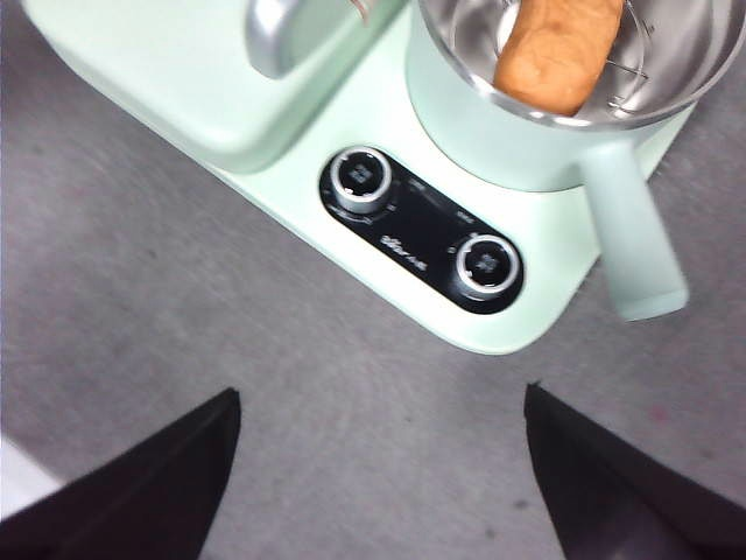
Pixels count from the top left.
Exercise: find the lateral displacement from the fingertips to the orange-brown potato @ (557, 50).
0.079 m right
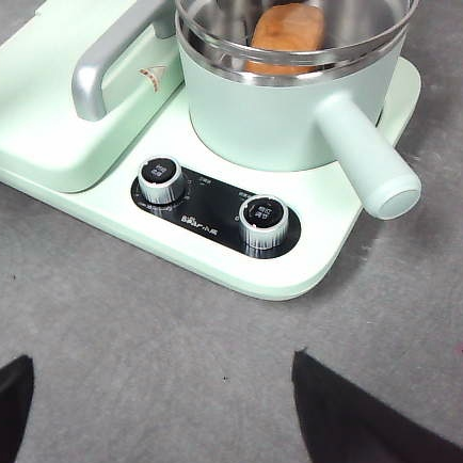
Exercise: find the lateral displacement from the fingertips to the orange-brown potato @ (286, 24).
0.083 m right
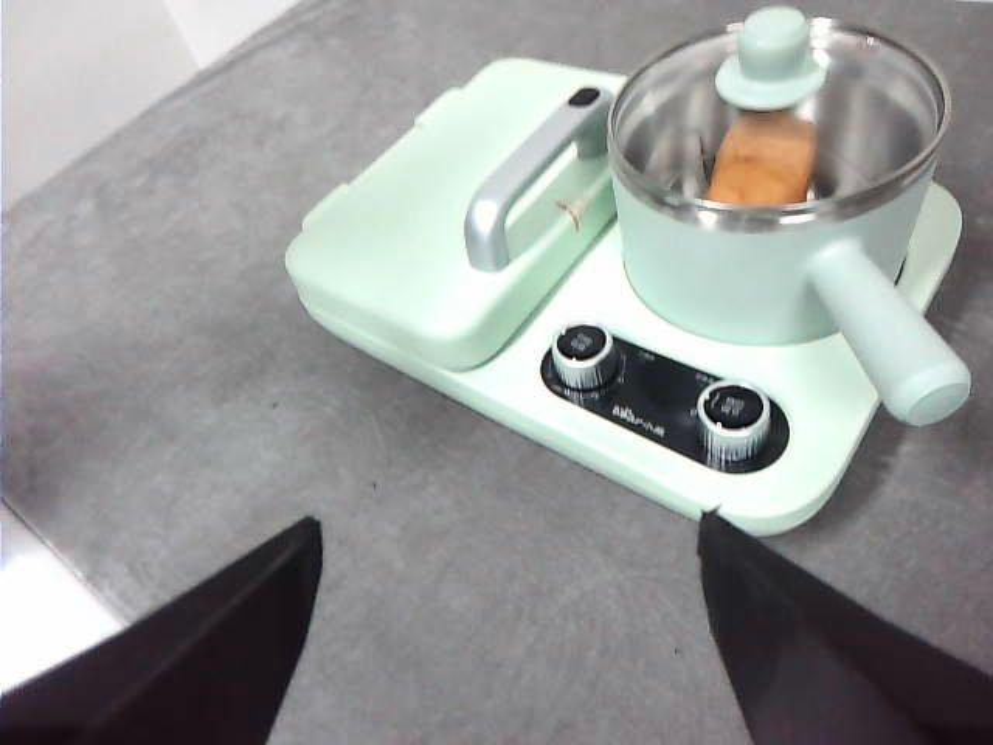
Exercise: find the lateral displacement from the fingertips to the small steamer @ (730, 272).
0.105 m right
